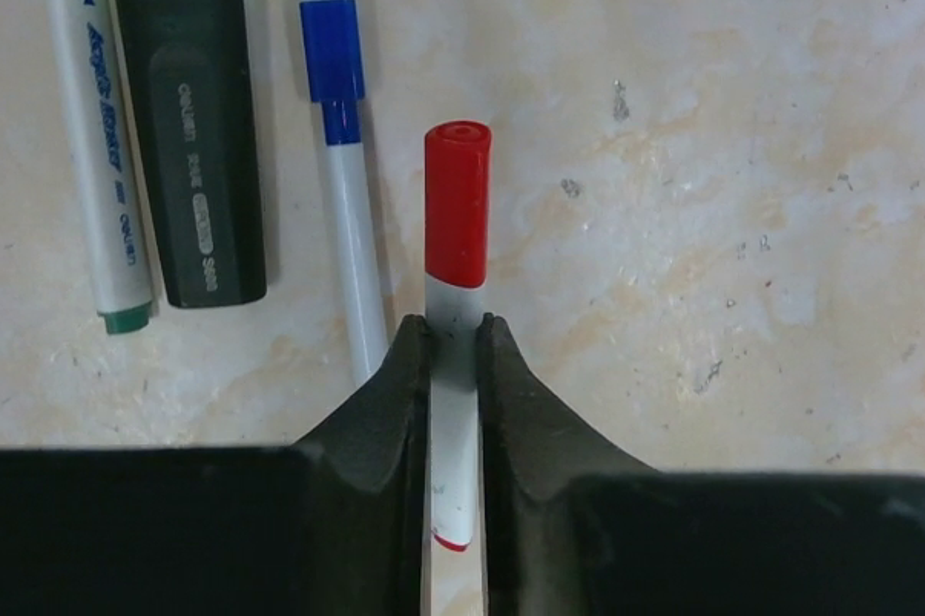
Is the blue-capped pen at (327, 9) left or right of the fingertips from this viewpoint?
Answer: left
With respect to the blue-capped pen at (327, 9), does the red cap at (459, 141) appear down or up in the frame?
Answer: down
